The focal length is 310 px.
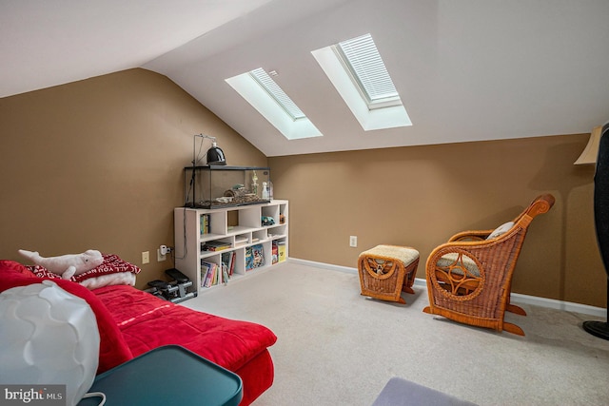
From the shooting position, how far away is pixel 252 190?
389 centimetres

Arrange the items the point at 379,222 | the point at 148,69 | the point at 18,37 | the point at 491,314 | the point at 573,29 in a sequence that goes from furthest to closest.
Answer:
1. the point at 379,222
2. the point at 148,69
3. the point at 491,314
4. the point at 573,29
5. the point at 18,37

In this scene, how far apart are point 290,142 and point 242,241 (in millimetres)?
1396

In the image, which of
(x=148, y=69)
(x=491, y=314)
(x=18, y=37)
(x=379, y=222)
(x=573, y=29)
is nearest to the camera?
(x=18, y=37)

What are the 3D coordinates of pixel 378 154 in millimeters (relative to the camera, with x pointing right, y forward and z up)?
(870, 3635, 572)

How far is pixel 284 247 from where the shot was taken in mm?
4316

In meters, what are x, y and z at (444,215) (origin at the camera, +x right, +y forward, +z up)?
(1.48, 3.25, -0.13)

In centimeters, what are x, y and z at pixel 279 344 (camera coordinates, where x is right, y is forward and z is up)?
(-18, 218, -100)

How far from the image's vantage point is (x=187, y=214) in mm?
3180

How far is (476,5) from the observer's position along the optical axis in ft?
6.10

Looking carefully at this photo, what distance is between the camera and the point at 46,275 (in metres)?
2.02

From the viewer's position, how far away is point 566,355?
80.6 inches

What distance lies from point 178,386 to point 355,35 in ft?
7.86

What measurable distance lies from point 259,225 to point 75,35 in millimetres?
2884

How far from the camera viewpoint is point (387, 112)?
3289 millimetres

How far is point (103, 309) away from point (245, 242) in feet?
8.25

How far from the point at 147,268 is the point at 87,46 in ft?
7.28

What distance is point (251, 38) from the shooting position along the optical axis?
2492 mm

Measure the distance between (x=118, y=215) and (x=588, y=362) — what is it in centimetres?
374

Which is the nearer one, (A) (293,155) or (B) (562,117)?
(B) (562,117)

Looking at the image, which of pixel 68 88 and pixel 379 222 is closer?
pixel 68 88

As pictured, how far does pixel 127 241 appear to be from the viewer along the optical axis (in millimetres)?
2916

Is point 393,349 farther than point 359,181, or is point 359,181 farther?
point 359,181
